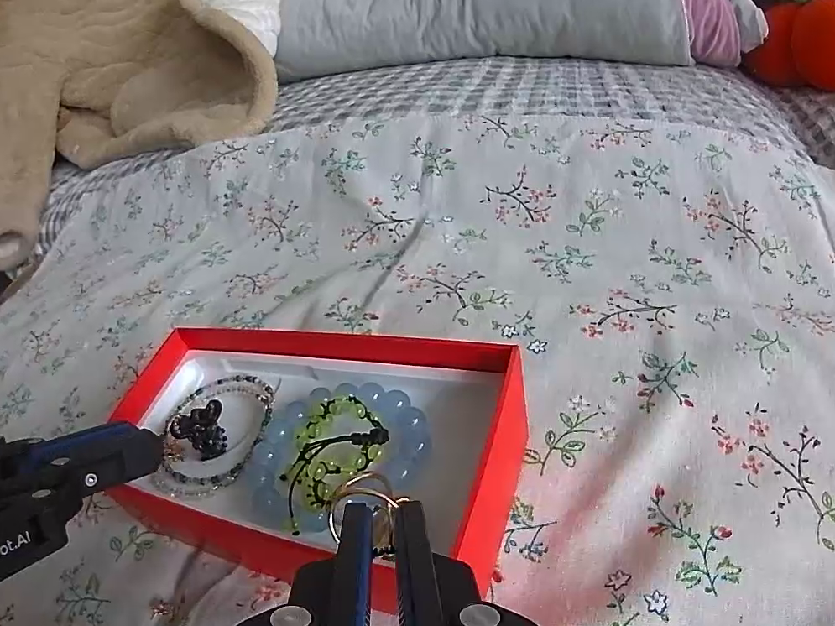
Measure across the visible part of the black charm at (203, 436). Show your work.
Actual span ~ 2.3 cm
Edge pixels: (191, 410), (214, 458)
Apparent span = sqrt((214 - 191)**2 + (458 - 410)**2) = 53 px
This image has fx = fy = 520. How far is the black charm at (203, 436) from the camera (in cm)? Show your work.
Distance = focal length * actual span / apparent span = 520 * 2.3 / 53 = 22.6 cm
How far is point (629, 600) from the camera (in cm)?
16.0
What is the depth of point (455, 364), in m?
0.198
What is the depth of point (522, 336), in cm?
25.9
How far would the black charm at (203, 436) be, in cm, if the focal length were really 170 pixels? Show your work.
Distance = focal length * actual span / apparent span = 170 * 2.3 / 53 = 7.4 cm
